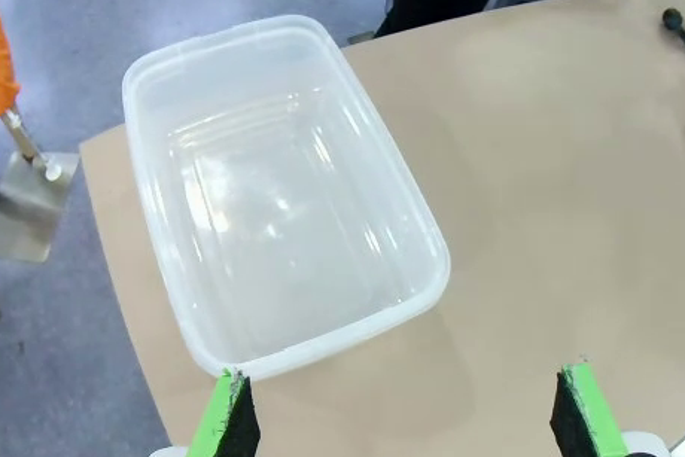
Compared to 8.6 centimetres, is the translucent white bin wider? Yes.
